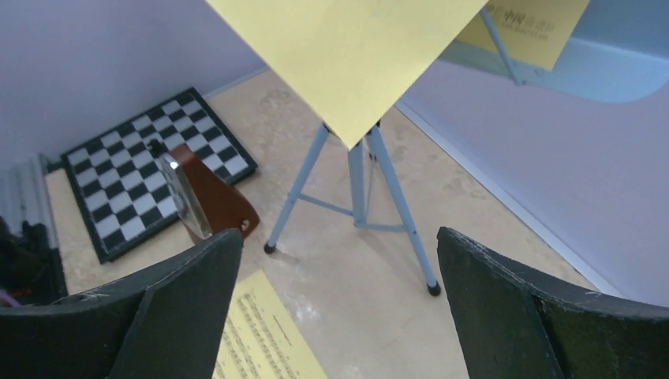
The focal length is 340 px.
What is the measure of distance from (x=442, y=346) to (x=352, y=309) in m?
0.139

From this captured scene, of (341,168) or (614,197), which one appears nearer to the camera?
(614,197)

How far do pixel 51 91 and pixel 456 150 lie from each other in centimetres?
79.6

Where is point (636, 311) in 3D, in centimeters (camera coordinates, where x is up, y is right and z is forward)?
(-2.1, 5.3, 6.1)

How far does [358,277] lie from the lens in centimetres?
55.2

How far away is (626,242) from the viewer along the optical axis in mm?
478

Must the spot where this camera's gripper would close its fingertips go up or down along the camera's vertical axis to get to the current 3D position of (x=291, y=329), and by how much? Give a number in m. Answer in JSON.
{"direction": "down", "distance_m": 0.178}

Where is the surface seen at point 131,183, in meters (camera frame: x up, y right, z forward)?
(0.021, -0.408, 0.663)

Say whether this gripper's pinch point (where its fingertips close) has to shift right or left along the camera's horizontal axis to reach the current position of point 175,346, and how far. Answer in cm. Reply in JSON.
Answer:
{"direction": "left", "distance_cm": 4.2}

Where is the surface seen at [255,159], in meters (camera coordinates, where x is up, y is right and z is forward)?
(0.070, -0.174, 0.697)

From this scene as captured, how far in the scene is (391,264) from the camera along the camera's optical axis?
560mm

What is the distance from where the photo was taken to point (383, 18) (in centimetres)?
11.7

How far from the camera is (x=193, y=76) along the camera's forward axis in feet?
2.623

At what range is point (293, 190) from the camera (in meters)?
0.452

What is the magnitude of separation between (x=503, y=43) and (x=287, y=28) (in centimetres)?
12.2

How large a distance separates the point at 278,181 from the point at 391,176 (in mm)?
330

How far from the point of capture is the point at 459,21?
11.3 centimetres

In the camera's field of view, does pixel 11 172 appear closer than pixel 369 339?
No

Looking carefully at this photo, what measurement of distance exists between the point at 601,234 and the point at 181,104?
841 mm

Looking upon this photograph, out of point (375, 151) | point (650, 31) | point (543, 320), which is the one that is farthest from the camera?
point (375, 151)

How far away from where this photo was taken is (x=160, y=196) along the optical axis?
0.641m

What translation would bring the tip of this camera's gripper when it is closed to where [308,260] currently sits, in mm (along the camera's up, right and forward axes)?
(-84, -52, 426)

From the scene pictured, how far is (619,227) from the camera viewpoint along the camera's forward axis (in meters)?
0.476

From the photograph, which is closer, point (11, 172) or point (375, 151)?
point (375, 151)

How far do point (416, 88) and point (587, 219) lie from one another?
38.9cm

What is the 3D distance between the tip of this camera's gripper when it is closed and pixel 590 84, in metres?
0.151

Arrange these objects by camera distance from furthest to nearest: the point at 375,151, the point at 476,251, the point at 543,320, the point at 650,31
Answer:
the point at 375,151 > the point at 650,31 > the point at 476,251 > the point at 543,320
